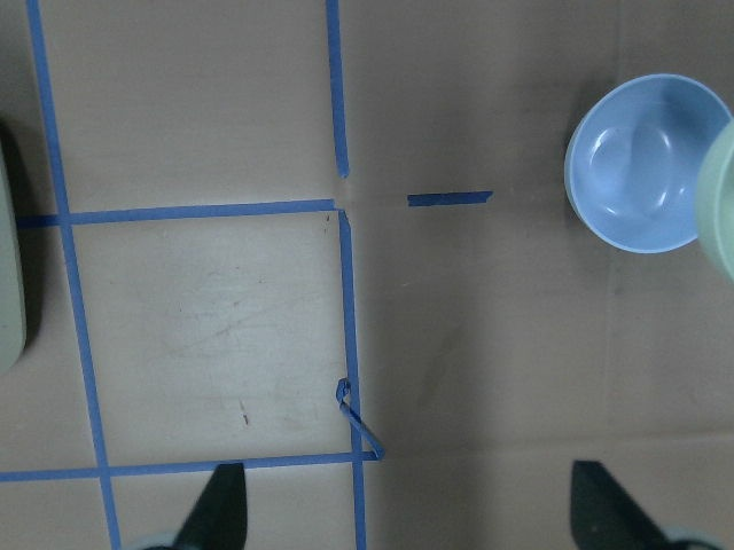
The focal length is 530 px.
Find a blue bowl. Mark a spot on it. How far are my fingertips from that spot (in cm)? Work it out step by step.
Where the fingertips would meet: at (411, 467), depth ≈ 16.0 cm
Blue bowl: at (637, 163), depth ≈ 45.3 cm
Forward = object depth − fingertip depth = 45.3 − 16.0 = 29.3 cm
Right of the fingertips ≈ 21.5 cm
Down from the fingertips ≈ -15.4 cm
Total distance = √(forward² + right² + down²) = √(29.3² + 21.5² + (-15.4)²) = 39.5 cm
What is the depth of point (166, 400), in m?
0.49
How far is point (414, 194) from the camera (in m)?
0.46
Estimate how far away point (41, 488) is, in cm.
50.2
